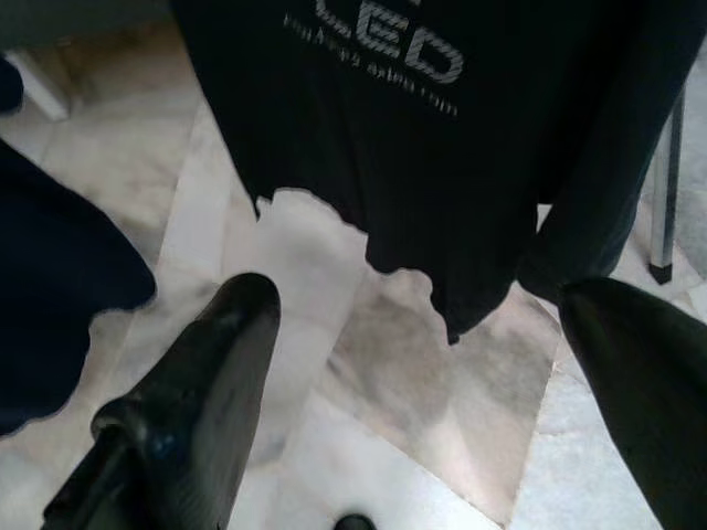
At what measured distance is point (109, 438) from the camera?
0.205ft

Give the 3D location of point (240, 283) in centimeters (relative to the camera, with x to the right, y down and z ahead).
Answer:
(-2.3, 0.4, 9.2)

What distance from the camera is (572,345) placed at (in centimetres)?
9.9

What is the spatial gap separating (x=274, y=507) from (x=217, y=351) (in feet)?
2.095

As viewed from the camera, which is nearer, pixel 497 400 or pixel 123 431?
pixel 123 431

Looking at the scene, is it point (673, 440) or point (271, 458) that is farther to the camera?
point (271, 458)

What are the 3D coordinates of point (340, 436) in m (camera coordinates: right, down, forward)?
(-0.020, 0.248, 0.645)

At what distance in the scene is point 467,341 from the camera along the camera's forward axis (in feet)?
2.275

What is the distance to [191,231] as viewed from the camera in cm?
82.6

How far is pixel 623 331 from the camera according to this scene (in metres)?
0.080

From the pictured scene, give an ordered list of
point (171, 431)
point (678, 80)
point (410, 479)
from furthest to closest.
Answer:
point (410, 479)
point (678, 80)
point (171, 431)

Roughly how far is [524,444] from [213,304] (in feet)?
2.139

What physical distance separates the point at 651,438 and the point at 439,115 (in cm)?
26.9

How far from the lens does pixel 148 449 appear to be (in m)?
0.061

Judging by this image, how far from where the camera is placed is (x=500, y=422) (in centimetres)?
64.2

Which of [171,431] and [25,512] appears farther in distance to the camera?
[25,512]

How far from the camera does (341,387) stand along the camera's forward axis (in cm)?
67.4

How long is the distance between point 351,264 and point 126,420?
2.296ft

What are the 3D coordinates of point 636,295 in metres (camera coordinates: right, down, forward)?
(0.053, 0.006, 0.084)

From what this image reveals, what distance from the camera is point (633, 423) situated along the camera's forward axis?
0.259 ft

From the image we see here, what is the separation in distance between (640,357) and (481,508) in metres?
0.620

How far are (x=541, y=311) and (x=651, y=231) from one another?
9.31 inches

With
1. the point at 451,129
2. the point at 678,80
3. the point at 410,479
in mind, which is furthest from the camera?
the point at 410,479
